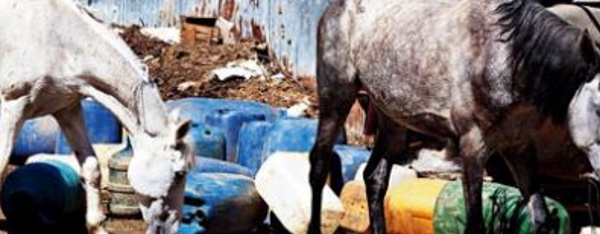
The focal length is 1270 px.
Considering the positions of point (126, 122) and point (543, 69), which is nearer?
point (543, 69)

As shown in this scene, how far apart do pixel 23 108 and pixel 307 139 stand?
8.75ft

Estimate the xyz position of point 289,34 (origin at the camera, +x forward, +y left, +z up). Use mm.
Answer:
(15277, 128, 998)

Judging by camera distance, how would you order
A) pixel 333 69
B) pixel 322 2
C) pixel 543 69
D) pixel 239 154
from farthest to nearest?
pixel 322 2 → pixel 239 154 → pixel 333 69 → pixel 543 69

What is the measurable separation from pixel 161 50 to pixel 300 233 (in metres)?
7.45

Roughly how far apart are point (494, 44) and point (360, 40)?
1.14m

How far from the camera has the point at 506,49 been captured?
22.5 feet

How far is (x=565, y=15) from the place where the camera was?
8761 mm

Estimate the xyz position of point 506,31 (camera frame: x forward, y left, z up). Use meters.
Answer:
(6.90, -1.12, 0.47)

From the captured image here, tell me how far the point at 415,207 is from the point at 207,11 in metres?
8.75

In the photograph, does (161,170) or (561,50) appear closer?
(561,50)

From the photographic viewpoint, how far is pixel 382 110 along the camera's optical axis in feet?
25.6

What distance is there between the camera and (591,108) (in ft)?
21.6

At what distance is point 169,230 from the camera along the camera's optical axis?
8.20 metres

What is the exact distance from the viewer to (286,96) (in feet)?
46.5

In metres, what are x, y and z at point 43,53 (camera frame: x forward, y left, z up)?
(8.35, 1.70, 0.42)

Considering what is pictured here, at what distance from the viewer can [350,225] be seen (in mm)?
9388

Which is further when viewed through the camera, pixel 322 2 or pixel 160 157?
pixel 322 2

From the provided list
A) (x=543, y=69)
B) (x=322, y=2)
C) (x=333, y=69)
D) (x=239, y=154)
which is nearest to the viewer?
(x=543, y=69)

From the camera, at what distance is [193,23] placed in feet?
55.6

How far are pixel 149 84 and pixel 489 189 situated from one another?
2.36 m

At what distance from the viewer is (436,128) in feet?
24.2

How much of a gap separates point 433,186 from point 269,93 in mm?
5515
